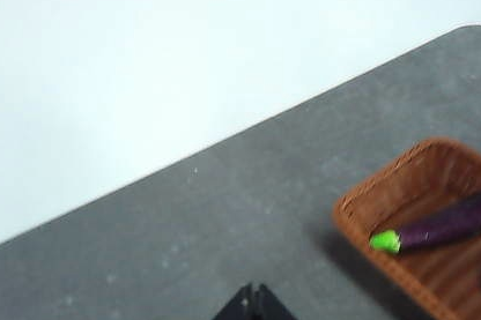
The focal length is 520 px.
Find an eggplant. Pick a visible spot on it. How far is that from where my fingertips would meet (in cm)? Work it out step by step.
Where the fingertips would meet: pixel (253, 302), depth ≈ 13.3 cm
Eggplant: pixel (472, 215), depth ≈ 67.8 cm
Ahead = object depth - fingertip depth = 67.8 - 13.3 = 54.5 cm
Right of the fingertips ≈ 28.1 cm
Down from the fingertips ≈ -0.2 cm
Straight-line distance = √(ahead² + right² + down²) = √(54.5² + 28.1² + (-0.2)²) = 61.3 cm
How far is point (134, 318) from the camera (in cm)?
71.8
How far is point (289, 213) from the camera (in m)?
0.821
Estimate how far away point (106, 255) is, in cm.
81.3
